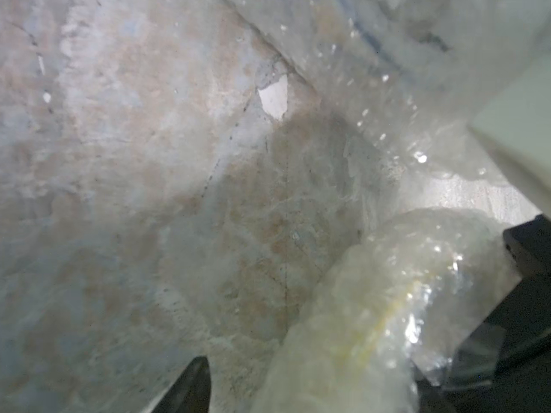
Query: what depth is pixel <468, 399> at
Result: Its depth is about 8.6cm.
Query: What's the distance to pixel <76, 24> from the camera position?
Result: I'd estimate 9.3cm.
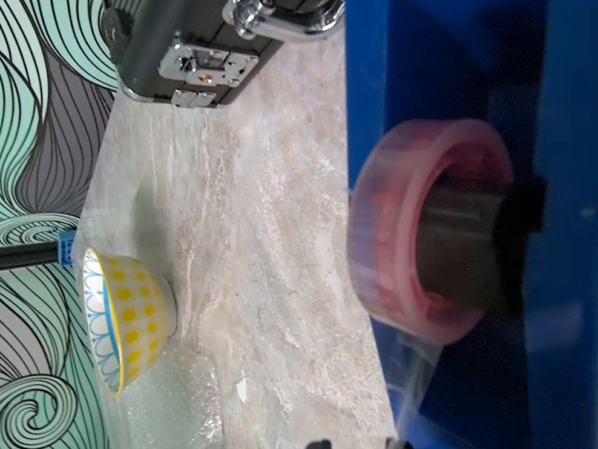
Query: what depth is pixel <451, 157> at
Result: Its depth is about 6.9cm.
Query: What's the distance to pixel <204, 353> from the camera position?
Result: I'd estimate 33.0cm.
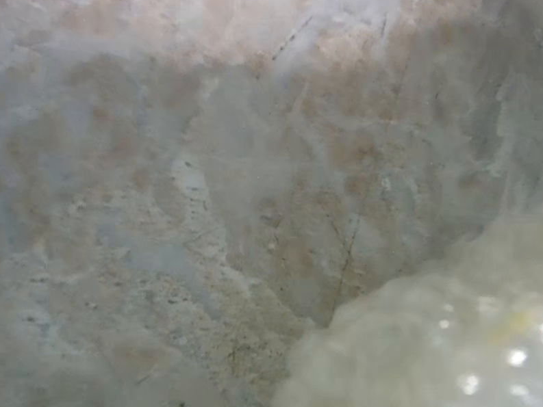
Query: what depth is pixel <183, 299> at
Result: Its depth is about 11.2cm.
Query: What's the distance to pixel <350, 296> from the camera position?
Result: I'd estimate 13.1cm.
